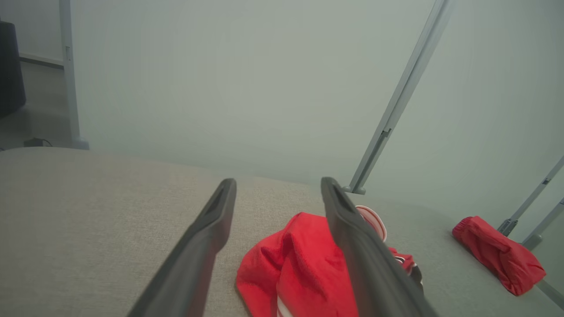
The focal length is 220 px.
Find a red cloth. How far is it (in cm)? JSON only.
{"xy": [500, 253], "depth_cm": 37.9}
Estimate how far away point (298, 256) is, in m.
0.20
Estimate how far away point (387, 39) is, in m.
0.64
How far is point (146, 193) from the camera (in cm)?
32.7
